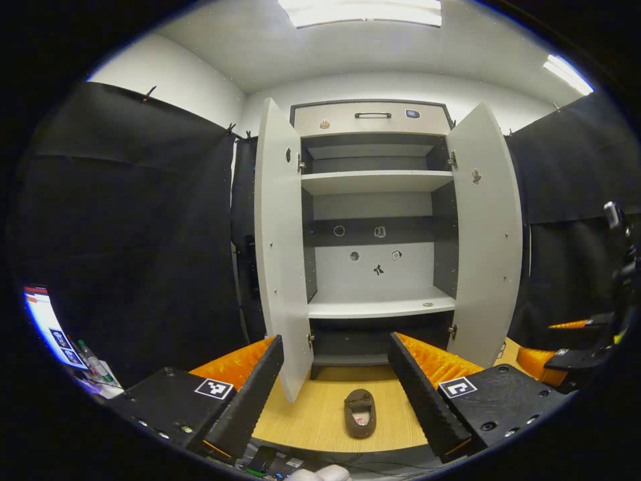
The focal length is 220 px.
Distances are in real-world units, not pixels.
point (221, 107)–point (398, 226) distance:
177.5 centimetres
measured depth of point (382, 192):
83.5 centimetres
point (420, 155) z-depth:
76.5 centimetres
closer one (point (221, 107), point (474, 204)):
Point (474, 204)
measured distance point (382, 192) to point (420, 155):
25.2 centimetres
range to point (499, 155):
26.1 centimetres
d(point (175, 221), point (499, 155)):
115.9 centimetres
